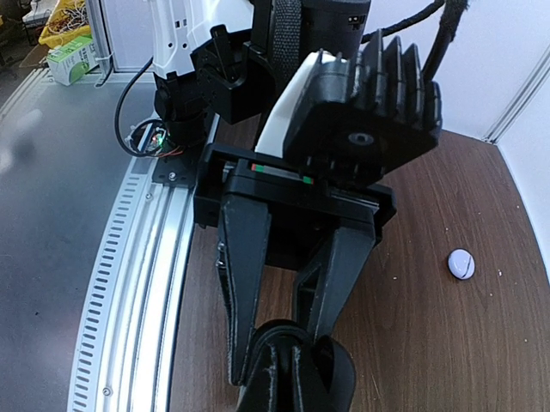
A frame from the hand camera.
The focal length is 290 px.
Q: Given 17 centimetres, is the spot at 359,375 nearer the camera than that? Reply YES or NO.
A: NO
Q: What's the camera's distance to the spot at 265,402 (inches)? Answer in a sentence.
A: From where the picture was taken, the spot at 265,402 is about 2.4 inches away.
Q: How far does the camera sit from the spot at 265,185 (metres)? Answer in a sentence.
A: Seen from the camera, the spot at 265,185 lies at a depth of 0.128 metres.
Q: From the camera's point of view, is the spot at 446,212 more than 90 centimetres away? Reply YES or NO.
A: NO
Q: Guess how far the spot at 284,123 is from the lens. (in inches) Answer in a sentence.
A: The spot at 284,123 appears at a camera distance of 4.8 inches.
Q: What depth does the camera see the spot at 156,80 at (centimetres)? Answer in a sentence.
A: Relative to the camera, the spot at 156,80 sits at a depth of 33.8 centimetres.
